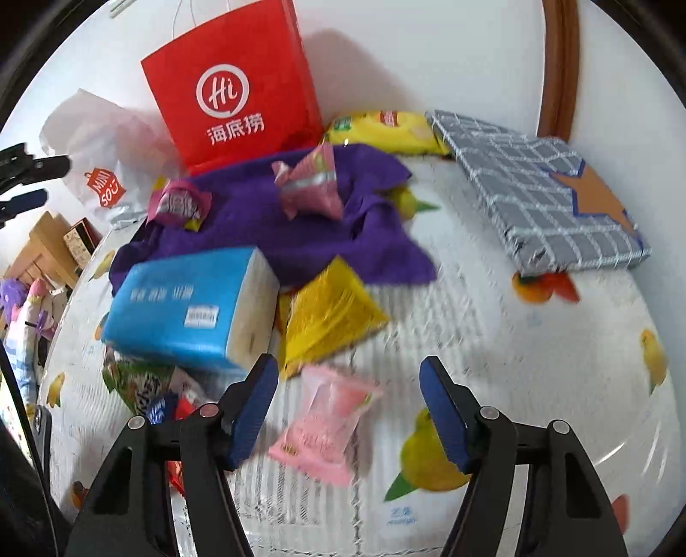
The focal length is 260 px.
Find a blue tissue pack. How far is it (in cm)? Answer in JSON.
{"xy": [188, 300], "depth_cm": 15.5}
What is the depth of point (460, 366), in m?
0.166
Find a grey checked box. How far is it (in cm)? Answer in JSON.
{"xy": [540, 188], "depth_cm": 24.6}
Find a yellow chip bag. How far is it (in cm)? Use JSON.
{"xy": [381, 128], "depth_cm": 33.0}
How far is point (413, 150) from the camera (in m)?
0.334
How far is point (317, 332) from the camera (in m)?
0.159
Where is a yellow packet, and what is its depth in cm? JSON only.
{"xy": [330, 312], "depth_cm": 15.6}
